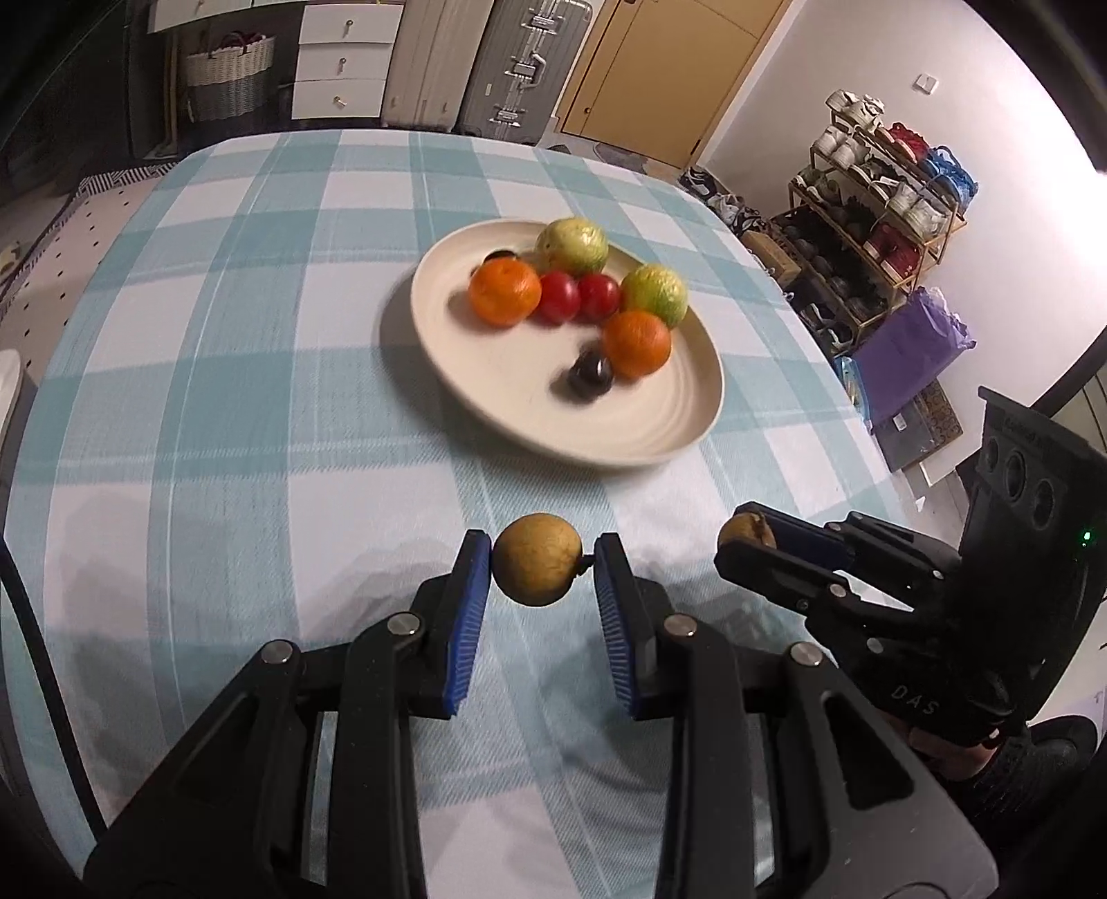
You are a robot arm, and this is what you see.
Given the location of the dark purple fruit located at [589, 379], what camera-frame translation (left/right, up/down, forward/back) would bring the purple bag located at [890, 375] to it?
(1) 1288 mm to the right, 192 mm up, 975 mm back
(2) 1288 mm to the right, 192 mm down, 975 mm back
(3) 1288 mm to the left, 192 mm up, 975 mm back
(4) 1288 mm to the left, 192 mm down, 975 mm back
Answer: (4) 1288 mm to the left, 192 mm down, 975 mm back
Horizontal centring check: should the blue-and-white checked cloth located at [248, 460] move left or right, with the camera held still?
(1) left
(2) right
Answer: (2) right
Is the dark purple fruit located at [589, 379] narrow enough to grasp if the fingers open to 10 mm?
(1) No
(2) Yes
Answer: (1) No
